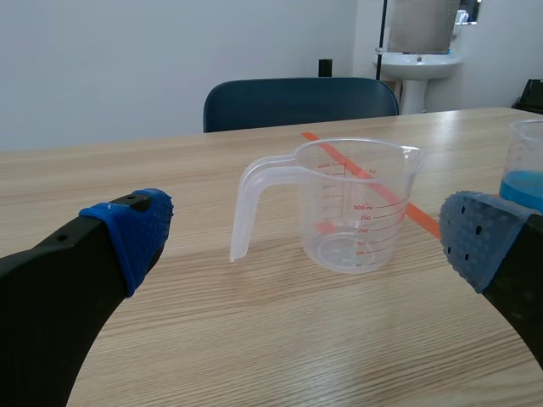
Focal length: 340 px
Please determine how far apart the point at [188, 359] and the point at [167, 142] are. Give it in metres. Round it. That's roughly 0.48m.
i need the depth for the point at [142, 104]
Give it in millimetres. Roughly 1568mm.
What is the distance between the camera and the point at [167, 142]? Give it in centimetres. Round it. The camera is 60cm from the point at [167, 142].
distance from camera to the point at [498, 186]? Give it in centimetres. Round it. 41cm or so.
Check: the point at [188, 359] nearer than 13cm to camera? no
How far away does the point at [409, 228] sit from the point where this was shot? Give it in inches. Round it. Depth: 13in.
